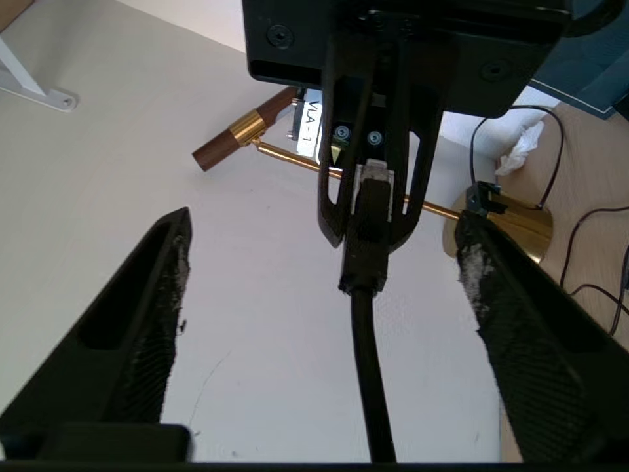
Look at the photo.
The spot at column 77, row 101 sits 64.7 centimeters from the camera.
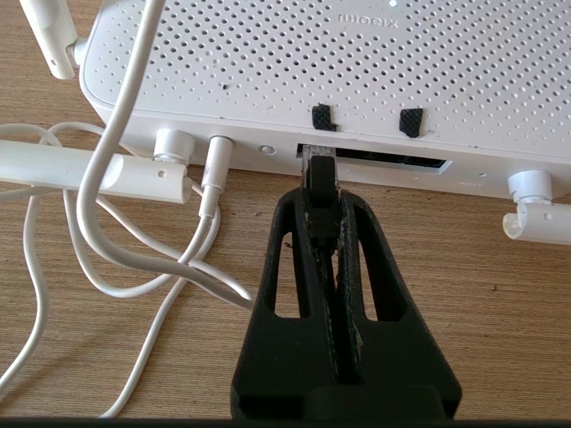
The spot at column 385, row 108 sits 13.9 centimeters from the camera.
